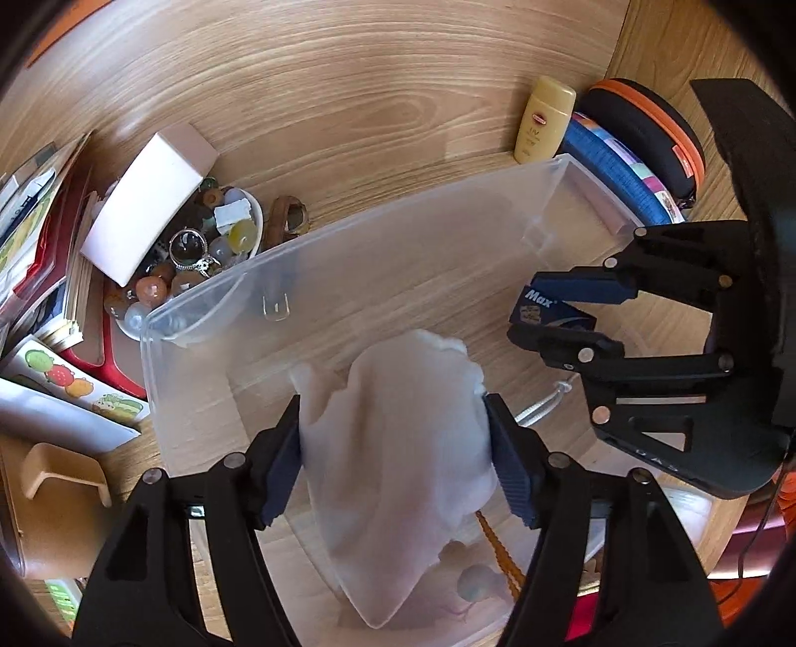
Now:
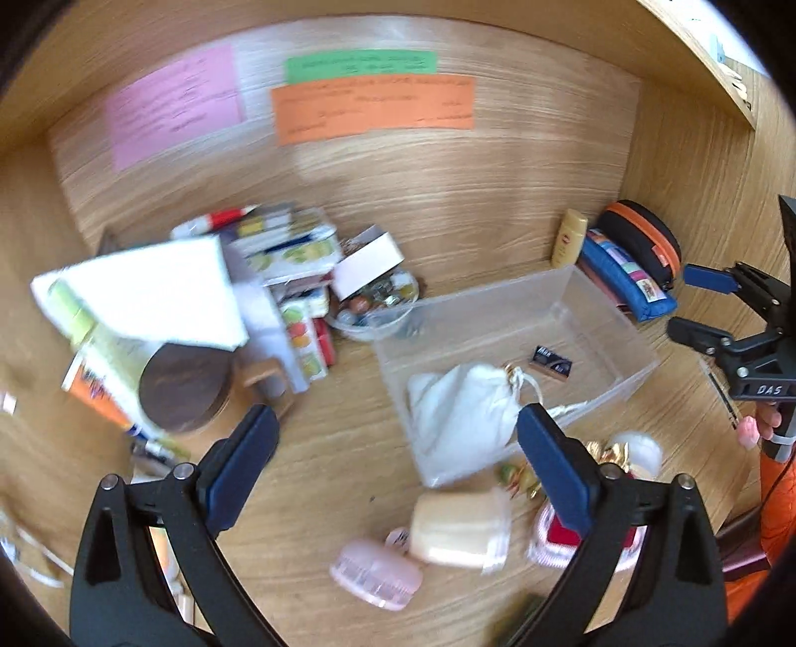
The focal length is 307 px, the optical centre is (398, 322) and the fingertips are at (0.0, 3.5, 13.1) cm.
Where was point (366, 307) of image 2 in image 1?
[162, 292]
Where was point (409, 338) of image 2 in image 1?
[270, 319]
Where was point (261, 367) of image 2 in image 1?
[36, 463]
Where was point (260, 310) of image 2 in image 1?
out of view
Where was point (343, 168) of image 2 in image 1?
[115, 52]
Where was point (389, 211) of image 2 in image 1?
[213, 92]
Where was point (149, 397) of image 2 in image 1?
out of view
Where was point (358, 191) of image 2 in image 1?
[148, 76]
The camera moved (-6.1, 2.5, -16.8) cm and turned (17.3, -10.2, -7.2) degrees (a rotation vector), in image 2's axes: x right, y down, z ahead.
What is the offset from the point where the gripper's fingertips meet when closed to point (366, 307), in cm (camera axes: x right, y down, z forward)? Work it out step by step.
Match in image 1: (162, 292)
Lens distortion: too large to triangulate
Depth by eye ≈ 30.3 cm
Right of the camera = (x - centre x) × depth / focal length = (366 - 398) × 30.3 / 307 = -3.2 cm
Down from the camera = (y - centre y) × depth / focal length = (307 - 322) × 30.3 / 307 = -1.5 cm
Offset = (right, down, depth) - fingertips = (-3.2, -1.5, 30.3) - (0.0, 3.5, 13.1) = (-3.2, -5.0, 17.2) cm
Between the fingers? no
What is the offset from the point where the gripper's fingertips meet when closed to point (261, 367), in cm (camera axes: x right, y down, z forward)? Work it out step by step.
Match in image 1: (36, 463)
Lens distortion: too large to triangulate
Depth by eye ≈ 22.0 cm
Right of the camera ≈ -10.6 cm
Down from the camera ≈ 3.5 cm
Offset = (right, down, depth) - fingertips = (-10.6, 3.5, 22.0) - (0.0, 3.5, 13.1) = (-10.6, 0.0, 8.9) cm
Between the fingers? no
